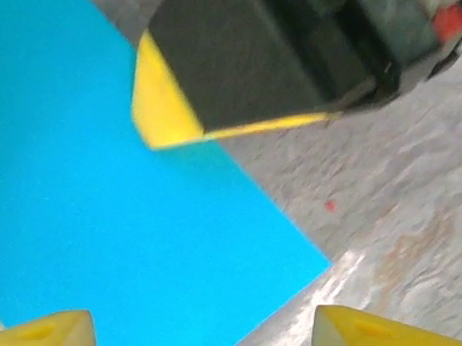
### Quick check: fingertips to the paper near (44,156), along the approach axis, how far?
Approximately 8.8 cm.

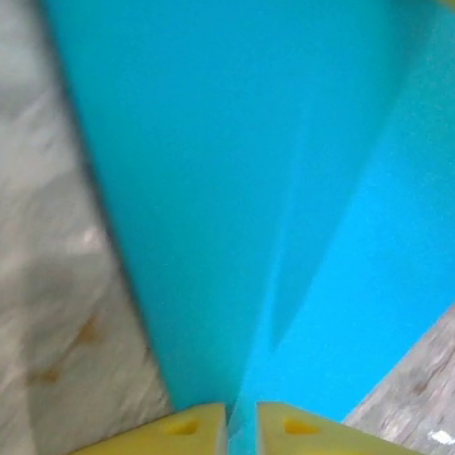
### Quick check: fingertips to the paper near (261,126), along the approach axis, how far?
Approximately 1.1 cm.

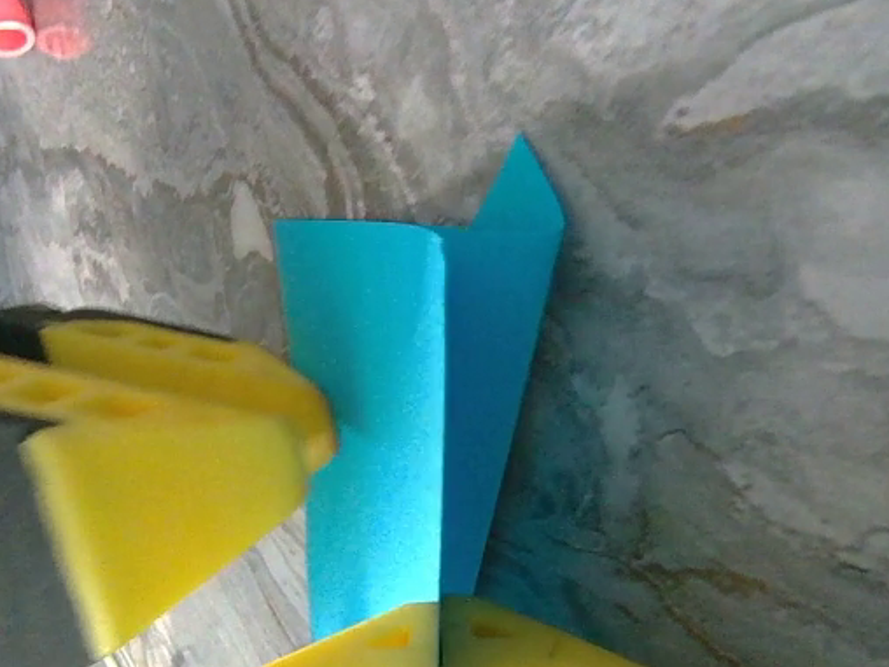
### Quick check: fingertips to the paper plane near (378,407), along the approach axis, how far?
Approximately 2.8 cm.

